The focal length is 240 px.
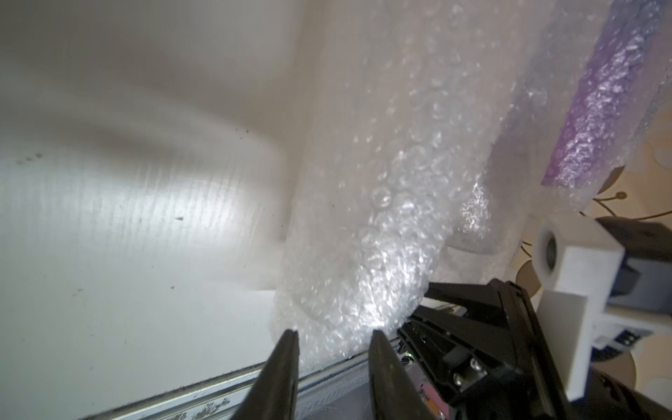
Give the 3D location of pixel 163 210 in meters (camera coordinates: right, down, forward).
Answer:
(-0.088, 0.001, 0.120)

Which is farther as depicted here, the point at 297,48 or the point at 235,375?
the point at 235,375

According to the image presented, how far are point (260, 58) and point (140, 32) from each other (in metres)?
0.046

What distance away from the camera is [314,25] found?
122 mm

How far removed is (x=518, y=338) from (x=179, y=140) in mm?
219

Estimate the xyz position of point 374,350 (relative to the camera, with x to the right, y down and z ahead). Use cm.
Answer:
(1.4, 4.7, 8.2)

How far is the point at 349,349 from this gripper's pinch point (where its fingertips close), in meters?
0.029

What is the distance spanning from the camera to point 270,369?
72 millimetres

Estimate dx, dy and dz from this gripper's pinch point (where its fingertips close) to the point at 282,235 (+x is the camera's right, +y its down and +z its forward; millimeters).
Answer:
(-38, -32, 76)

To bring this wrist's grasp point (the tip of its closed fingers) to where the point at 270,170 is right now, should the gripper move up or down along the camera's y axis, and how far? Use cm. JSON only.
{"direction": "up", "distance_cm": 7.2}

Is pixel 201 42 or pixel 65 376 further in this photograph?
pixel 65 376

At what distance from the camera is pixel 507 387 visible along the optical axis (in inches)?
5.81

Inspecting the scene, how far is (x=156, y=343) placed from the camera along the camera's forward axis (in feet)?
0.499

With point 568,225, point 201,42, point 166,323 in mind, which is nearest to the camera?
point 201,42

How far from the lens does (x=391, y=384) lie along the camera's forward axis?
66 mm

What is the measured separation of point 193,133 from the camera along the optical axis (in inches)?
4.46

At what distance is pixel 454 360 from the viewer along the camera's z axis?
6.51 inches

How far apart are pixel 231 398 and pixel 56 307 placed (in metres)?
0.166

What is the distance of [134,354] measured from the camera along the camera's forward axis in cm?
14.6

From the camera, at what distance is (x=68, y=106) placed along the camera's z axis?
0.087 m

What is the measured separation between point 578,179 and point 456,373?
24.4cm

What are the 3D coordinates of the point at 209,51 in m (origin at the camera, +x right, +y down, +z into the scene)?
(-0.055, -0.064, 0.103)

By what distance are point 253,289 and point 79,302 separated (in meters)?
0.092

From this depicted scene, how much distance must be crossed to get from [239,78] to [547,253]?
0.601 feet

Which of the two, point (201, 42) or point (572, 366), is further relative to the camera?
point (572, 366)

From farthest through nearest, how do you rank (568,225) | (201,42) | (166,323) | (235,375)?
(235,375) → (166,323) → (568,225) → (201,42)

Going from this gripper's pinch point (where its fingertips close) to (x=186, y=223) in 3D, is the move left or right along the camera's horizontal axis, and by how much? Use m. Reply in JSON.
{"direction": "left", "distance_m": 0.082}
